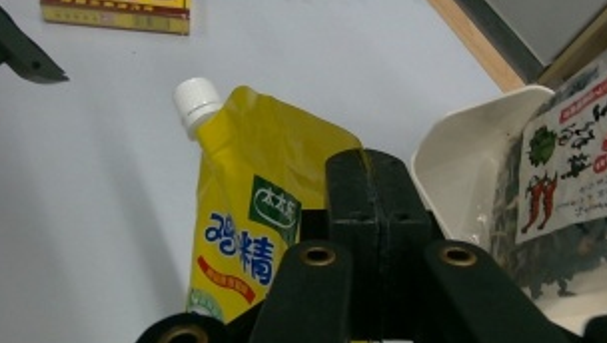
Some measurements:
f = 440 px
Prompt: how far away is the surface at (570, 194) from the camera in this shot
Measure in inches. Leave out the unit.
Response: 10.0

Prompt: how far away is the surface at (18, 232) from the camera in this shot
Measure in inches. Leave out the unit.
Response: 11.5

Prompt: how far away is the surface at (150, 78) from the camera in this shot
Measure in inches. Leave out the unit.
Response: 14.7

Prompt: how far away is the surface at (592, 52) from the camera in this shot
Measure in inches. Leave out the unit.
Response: 54.2

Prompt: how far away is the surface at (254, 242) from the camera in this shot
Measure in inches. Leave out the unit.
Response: 7.0

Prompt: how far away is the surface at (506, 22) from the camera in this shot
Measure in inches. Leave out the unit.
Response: 58.8

